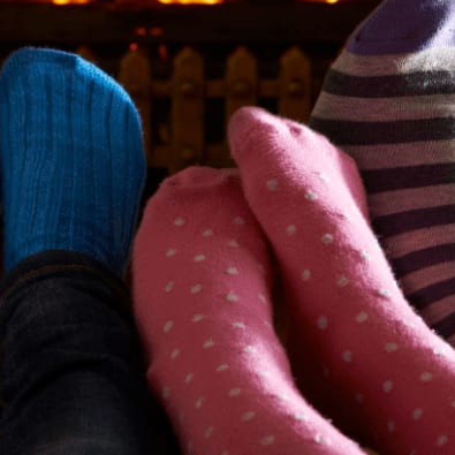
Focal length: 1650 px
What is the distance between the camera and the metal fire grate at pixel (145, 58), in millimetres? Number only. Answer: 1414
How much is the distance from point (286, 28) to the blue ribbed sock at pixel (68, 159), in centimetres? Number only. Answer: 43.8
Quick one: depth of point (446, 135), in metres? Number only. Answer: 0.960
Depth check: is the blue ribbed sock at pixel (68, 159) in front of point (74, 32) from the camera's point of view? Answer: yes
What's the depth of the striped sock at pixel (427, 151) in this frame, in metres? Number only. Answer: 0.956
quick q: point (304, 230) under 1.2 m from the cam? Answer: yes
